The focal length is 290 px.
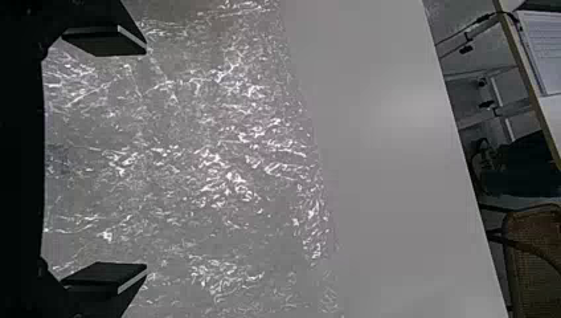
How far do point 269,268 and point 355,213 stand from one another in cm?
11.1

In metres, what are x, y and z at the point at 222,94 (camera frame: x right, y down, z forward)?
(-0.055, -0.056, 0.254)

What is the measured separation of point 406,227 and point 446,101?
20.2 centimetres

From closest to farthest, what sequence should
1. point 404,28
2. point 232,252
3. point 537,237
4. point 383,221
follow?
point 232,252, point 383,221, point 404,28, point 537,237

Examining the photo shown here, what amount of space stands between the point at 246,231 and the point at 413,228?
20.6cm

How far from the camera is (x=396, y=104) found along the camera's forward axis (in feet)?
1.212

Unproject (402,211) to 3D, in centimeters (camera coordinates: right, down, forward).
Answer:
(13.8, 6.3, 33.5)

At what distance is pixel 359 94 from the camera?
1.136ft

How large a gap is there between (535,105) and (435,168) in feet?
1.977

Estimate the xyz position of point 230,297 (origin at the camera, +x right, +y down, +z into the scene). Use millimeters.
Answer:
(-44, 113, 232)

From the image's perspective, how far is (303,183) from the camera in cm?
27.7

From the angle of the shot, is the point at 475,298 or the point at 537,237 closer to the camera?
the point at 475,298

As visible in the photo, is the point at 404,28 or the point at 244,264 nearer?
the point at 244,264

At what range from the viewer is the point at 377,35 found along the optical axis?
38.3cm

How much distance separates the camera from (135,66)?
0.744ft

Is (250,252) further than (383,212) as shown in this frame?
No

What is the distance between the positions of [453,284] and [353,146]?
207 mm

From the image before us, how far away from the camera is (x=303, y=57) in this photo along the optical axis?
0.321 m

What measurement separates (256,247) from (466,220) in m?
0.294

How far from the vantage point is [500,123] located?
72.17 inches

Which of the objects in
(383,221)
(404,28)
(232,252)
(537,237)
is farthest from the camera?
(537,237)

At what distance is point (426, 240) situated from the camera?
34.0 centimetres

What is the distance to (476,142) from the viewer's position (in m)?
1.776
